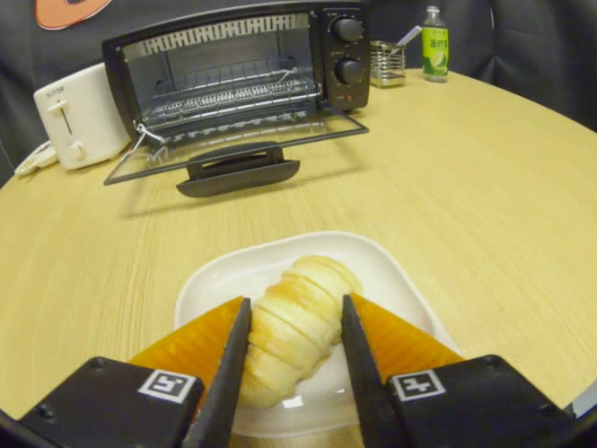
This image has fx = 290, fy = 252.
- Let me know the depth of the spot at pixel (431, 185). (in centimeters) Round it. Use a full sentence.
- The estimated depth of the spot at pixel (431, 185) from the camera is 24 cm.
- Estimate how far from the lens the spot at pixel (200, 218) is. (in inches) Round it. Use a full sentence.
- The range from the camera to the spot at pixel (200, 218) is 9 in.
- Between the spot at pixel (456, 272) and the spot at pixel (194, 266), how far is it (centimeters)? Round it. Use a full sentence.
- The real-world distance between the spot at pixel (194, 266) and the spot at pixel (456, 272) is approximately 17 cm.
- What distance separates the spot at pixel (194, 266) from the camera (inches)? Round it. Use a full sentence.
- The spot at pixel (194, 266) sits 8 in from the camera.
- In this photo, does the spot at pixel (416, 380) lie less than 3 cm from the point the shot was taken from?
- no
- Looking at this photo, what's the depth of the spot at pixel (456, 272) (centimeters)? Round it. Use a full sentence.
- From where the picture was taken, the spot at pixel (456, 272) is about 17 cm away.
